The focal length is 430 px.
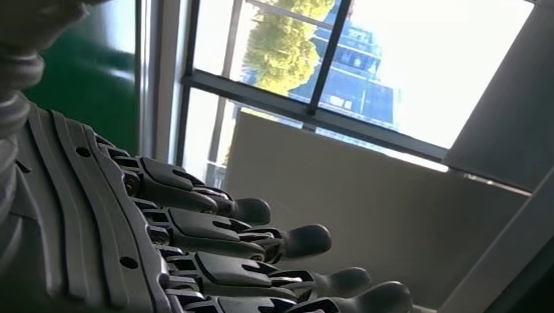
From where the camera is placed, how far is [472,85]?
109.46 inches

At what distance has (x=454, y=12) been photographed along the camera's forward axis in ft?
8.45

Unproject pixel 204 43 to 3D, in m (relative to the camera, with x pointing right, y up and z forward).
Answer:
(-0.489, 0.782, 2.998)

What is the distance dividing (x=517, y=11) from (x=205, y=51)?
2046mm

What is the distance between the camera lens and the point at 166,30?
262.9 centimetres

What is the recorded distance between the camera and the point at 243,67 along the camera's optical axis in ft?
10.07

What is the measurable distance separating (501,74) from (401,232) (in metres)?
1.39

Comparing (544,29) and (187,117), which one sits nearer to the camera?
(544,29)

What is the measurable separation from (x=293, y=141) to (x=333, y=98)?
42.2 centimetres

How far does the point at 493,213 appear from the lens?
307.4 centimetres

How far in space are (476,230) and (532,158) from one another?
69.5 centimetres

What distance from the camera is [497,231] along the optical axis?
3.16 m

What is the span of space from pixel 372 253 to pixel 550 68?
1.86 m

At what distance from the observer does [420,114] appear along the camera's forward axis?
2.96m

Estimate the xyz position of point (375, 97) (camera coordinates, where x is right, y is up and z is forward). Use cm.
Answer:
(68.9, 41.4, 295.7)

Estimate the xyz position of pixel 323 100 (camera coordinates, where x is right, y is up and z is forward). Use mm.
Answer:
(333, 400, 3042)

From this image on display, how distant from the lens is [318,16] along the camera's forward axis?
277.2 cm

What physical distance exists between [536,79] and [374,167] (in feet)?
3.89

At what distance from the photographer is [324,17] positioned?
276.3 cm
